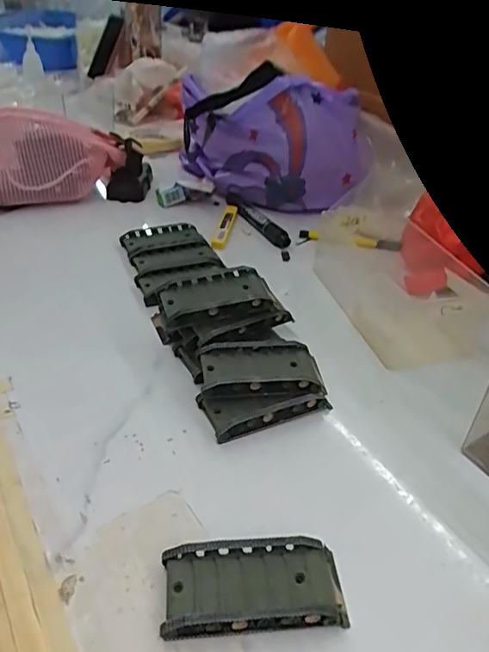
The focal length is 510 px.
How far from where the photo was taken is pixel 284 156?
0.632 meters

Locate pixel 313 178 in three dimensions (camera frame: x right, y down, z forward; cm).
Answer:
(8.9, -19.0, 65.6)

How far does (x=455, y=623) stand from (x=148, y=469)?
8.00 inches

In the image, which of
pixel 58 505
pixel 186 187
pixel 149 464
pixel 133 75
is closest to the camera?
pixel 58 505

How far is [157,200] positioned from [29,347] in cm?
32.4

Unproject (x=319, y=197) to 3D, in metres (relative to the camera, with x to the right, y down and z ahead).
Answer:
(0.100, -0.171, 0.681)

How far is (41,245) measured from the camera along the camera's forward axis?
705mm

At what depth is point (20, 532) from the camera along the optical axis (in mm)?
296

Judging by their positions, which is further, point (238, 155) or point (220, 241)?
point (238, 155)

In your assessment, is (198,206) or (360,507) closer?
(360,507)

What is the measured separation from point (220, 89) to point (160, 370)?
1.309 ft

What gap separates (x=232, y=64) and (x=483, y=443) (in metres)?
0.609

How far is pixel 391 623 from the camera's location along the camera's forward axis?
0.278 meters

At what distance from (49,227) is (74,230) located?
3.2cm

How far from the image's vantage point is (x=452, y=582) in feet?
0.983

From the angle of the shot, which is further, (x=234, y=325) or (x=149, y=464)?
(x=234, y=325)

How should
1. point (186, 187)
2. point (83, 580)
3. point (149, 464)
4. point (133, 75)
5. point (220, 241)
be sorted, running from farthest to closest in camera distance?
1. point (133, 75)
2. point (186, 187)
3. point (220, 241)
4. point (149, 464)
5. point (83, 580)

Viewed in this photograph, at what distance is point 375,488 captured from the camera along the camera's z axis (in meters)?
0.346

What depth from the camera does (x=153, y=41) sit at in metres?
1.101

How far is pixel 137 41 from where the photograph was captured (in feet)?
3.455

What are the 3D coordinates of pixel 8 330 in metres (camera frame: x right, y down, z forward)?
(-0.371, 0.007, 0.803)

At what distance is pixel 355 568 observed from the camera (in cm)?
29.9

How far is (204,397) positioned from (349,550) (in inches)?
5.63
